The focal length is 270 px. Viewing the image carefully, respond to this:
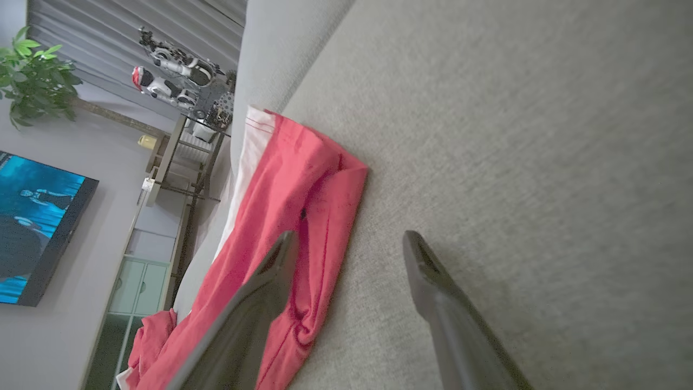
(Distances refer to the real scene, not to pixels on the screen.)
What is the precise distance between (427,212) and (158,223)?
2.70 metres

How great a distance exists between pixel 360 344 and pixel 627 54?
0.14m

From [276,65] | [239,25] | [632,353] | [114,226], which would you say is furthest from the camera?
[239,25]

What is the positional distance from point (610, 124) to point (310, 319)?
0.450 feet

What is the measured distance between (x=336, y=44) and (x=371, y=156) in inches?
6.90

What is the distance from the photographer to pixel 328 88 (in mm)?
229

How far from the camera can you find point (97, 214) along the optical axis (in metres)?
2.29

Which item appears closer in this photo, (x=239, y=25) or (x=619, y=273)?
(x=619, y=273)

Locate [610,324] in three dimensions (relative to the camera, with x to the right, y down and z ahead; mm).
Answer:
(68, 28, 66)

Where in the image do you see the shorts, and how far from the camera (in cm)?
(281, 216), 16.3 cm

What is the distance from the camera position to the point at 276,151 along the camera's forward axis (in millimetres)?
222

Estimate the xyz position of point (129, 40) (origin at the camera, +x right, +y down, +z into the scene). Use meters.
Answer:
(-2.423, -1.956, 2.834)

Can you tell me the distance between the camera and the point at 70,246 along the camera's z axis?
2026 mm

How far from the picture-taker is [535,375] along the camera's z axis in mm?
75

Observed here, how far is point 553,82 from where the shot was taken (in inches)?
3.56

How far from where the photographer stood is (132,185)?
104.60 inches

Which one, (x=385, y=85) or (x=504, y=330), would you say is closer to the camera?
(x=504, y=330)

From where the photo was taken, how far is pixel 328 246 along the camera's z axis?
0.458 ft
